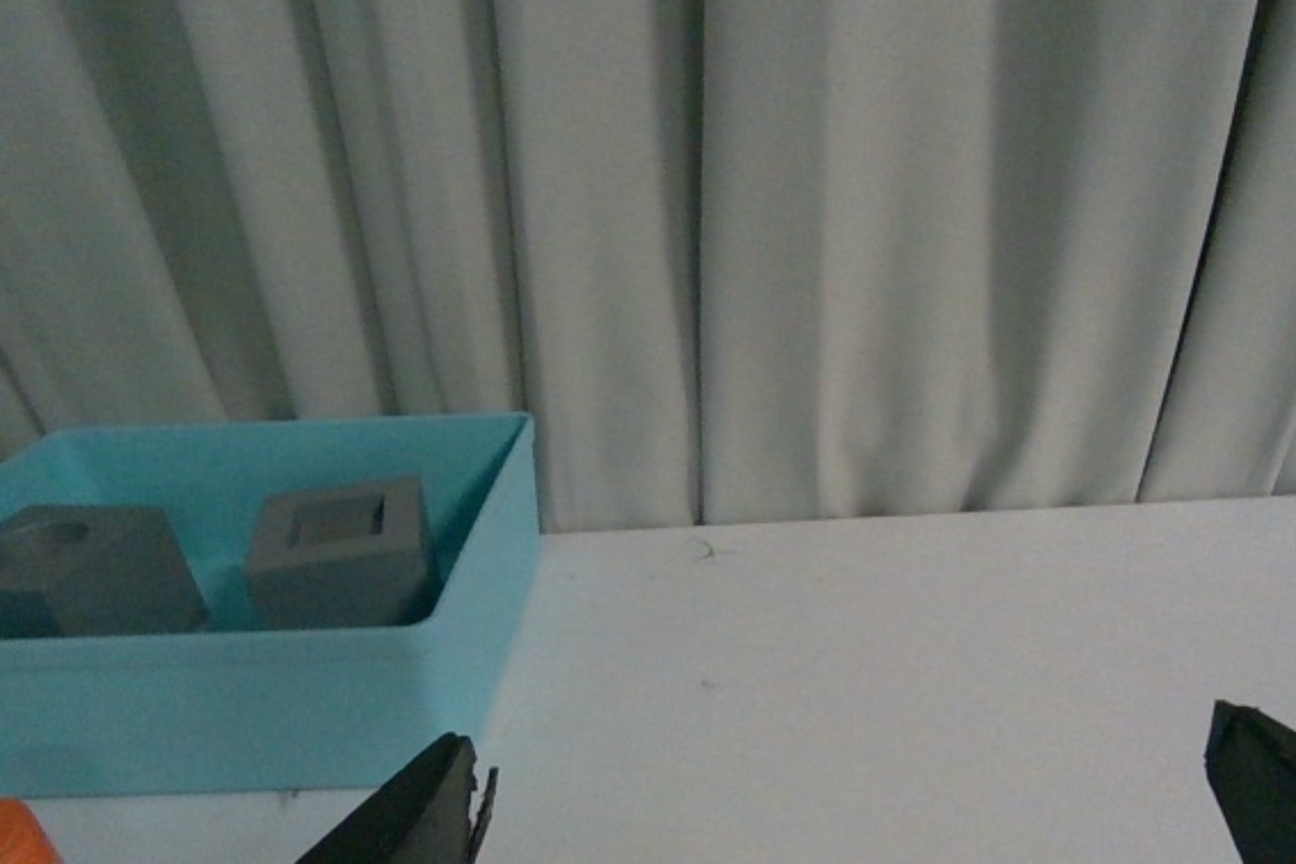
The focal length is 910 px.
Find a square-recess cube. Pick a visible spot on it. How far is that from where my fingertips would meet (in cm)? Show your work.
Where the fingertips would meet: at (803, 741), depth: about 10.0 cm
Square-recess cube: at (344, 558), depth: about 48.0 cm
Ahead = object depth - fingertip depth = 48.0 - 10.0 = 38.0 cm
Right of the fingertips: about -21.3 cm
Down from the fingertips: about -1.1 cm
Straight-line distance = sqrt(ahead^2 + right^2 + down^2) = sqrt(38.0^2 + (-21.3)^2 + (-1.1)^2) = 43.6 cm
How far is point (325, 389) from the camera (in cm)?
58.7
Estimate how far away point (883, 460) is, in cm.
64.5
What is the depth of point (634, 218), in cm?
53.7
